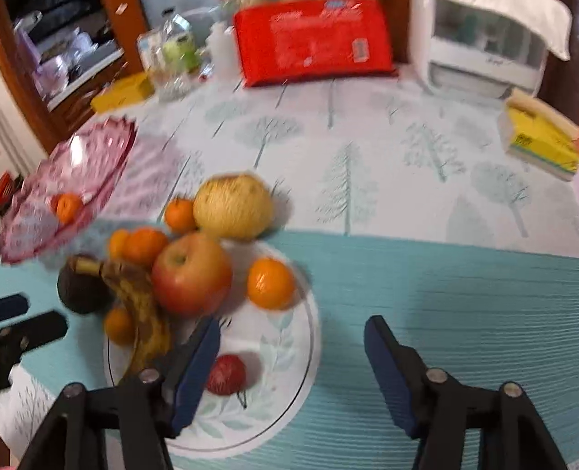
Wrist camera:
### depth of the spot at pixel (365, 361)
No need to be exact.
0.19m

### depth of the red fruit at (225, 374)
No need to be exact.
0.17m

### depth of the spot at pixel (310, 416)
No need to be exact.
0.17m

### depth of the spot at pixel (246, 68)
No need to be exact.
0.45m

### depth of the spot at pixel (326, 196)
No need to be exact.
0.29m

### depth of the spot at pixel (282, 72)
No need to be exact.
0.44m

